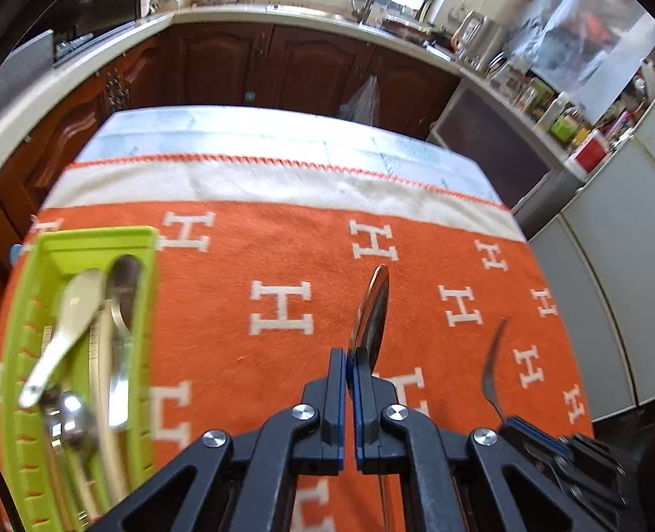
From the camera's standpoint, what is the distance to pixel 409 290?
250 mm

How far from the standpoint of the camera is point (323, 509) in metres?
0.131

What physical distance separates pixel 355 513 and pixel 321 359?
116mm

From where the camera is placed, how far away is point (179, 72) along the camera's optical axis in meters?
0.719

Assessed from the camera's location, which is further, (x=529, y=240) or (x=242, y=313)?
(x=529, y=240)

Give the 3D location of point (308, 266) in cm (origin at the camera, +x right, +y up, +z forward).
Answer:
(-1.6, 0.0, 23.6)

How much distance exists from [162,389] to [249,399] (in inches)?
2.36

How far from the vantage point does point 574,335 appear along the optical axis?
492 mm

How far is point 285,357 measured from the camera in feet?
0.616

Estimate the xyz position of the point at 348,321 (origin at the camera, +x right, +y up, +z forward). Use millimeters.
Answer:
(16, -43, 217)

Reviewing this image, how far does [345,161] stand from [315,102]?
783 millimetres

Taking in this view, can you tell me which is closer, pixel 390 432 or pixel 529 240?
pixel 390 432

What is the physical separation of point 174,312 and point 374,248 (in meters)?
0.184

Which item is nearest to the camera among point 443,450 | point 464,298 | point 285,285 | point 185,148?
point 443,450

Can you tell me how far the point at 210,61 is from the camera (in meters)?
0.720

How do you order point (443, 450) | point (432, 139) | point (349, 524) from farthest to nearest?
1. point (432, 139)
2. point (349, 524)
3. point (443, 450)

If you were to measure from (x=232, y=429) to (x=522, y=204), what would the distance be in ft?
2.838

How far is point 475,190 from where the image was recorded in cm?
41.9

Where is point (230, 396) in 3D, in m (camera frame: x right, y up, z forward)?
(-0.064, -0.083, 0.162)

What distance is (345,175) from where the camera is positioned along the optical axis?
0.321 m

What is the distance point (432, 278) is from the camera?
26.8 cm

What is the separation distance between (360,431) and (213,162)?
0.296 metres

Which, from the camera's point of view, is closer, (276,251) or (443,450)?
(443,450)
